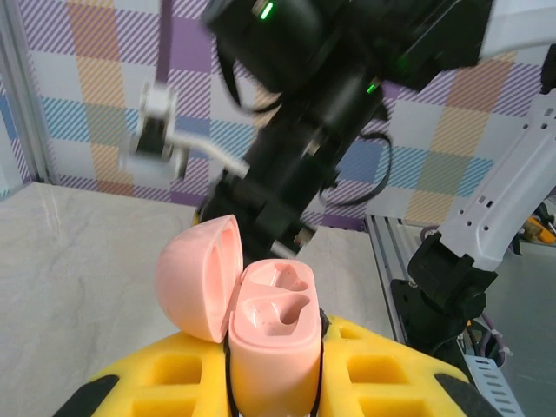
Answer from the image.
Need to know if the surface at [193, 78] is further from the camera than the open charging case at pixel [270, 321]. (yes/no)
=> yes
